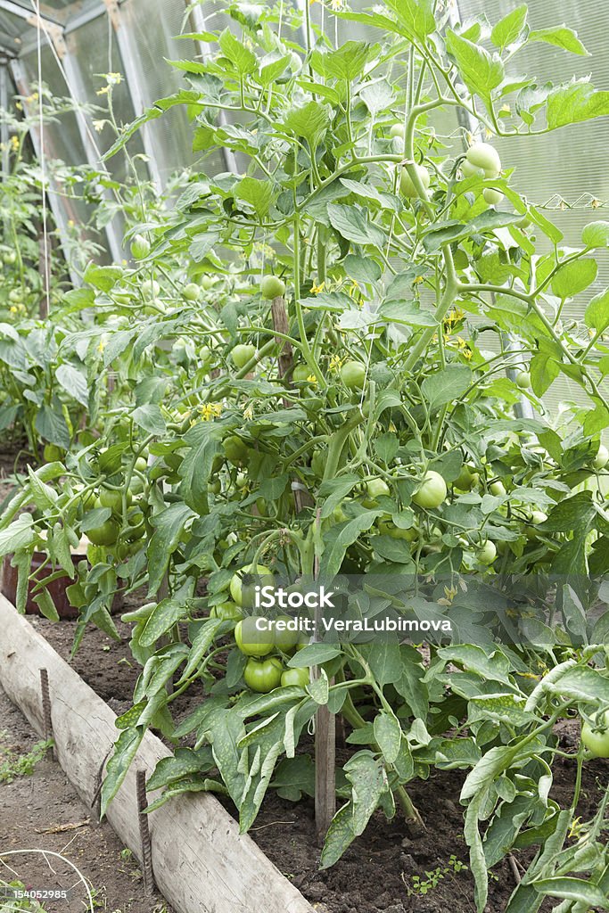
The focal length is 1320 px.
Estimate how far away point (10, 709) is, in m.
3.002
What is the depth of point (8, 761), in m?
2.806
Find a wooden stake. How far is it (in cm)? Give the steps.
Pixel: (325, 749)
Opposite edges: (318, 510), (321, 842)
Apparent size = √((321 - 318)² + (842 - 510)²) = 332 px
Physical size ≈ 58.3 cm
Depth = focal length × physical size / apparent size = 1320 × 58.3 / 332 = 231.8 cm
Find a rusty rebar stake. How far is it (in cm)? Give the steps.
Pixel: (144, 834)
Opposite edges: (140, 770), (149, 895)
Apparent size = √((149 - 140)² + (895 - 770)²) = 125 px
Physical size ≈ 23.0 cm
Depth = focal length × physical size / apparent size = 1320 × 23.0 / 125 = 242.9 cm
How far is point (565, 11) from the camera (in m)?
2.756
